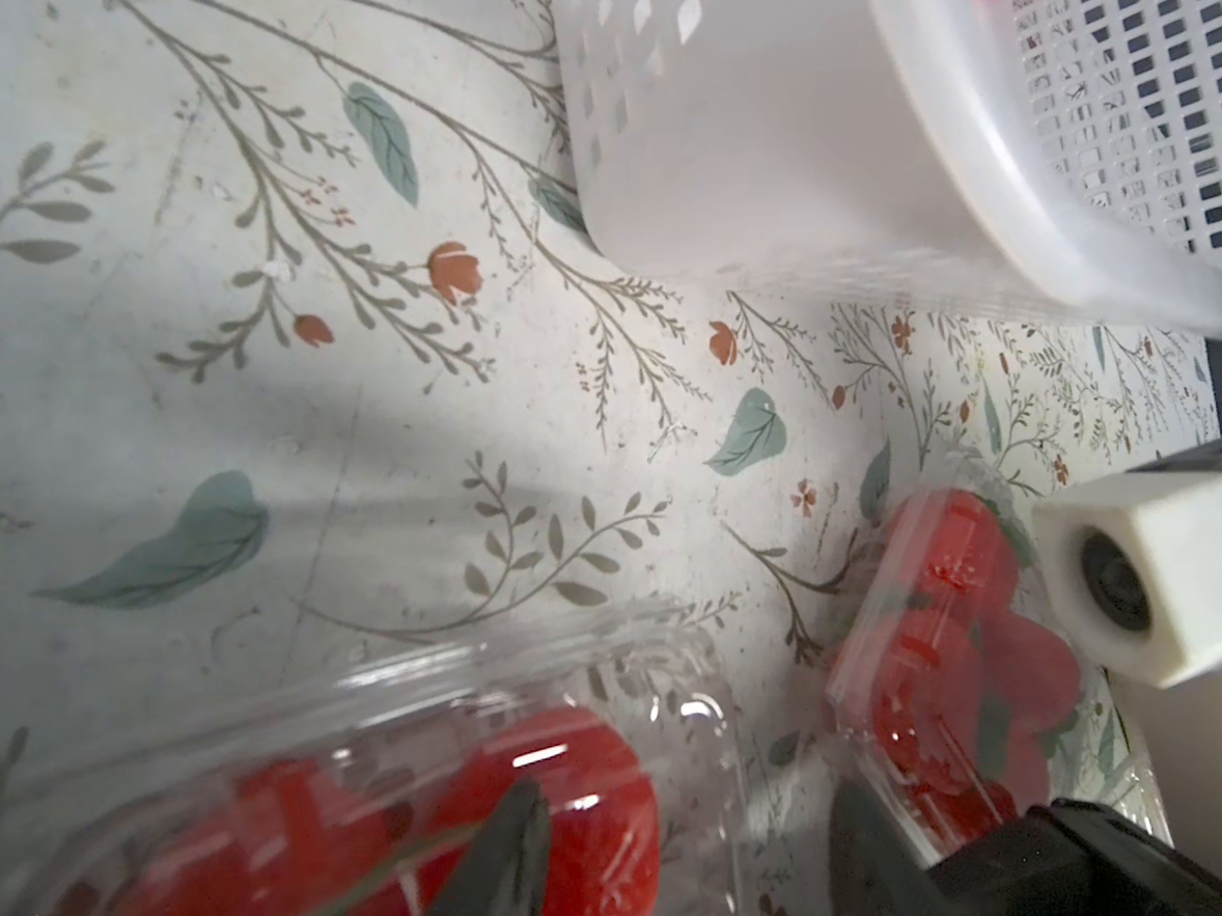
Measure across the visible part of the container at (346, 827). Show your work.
Real span ≈ 13.2 cm
Opposite edges: (6, 831), (741, 824)
Span in the image = √((741 - 6)² + (831 - 824)²) = 735 px
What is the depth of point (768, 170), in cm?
10.6
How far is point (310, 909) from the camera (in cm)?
8.3
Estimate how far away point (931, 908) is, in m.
0.071
